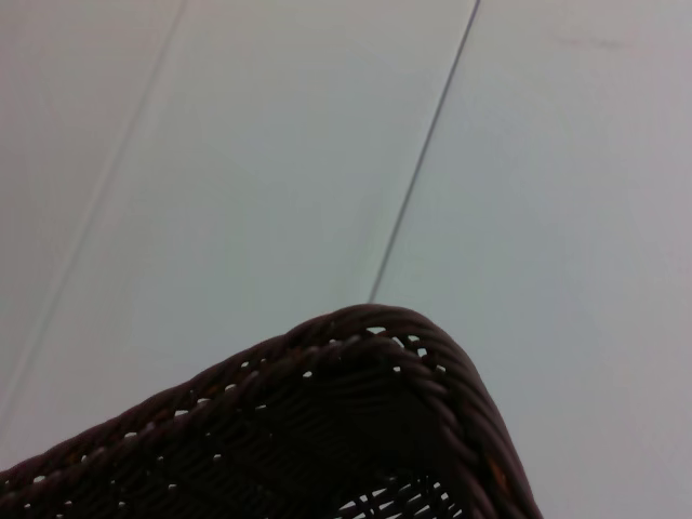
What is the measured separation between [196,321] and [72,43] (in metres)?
0.359

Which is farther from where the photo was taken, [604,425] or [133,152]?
[133,152]

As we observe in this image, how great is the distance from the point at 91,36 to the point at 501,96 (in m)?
0.437

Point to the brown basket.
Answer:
[357, 421]

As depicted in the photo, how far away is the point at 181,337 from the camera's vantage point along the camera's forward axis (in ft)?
1.750

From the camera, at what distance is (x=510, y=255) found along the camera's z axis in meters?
0.468

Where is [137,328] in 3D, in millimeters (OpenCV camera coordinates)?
(-180, 56, 549)

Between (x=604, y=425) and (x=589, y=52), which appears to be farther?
(x=589, y=52)

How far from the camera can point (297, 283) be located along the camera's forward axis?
518 millimetres

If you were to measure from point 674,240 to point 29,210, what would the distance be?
55.4cm

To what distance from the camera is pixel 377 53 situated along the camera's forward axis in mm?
572

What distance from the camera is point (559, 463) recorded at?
15.82 inches

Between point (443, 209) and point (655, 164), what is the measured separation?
0.485 feet

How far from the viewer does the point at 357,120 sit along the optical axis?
21.80 inches

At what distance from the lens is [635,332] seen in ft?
1.333

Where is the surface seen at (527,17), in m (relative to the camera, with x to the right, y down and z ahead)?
(0.138, -0.194, 0.525)

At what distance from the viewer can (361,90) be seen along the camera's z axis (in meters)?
0.563
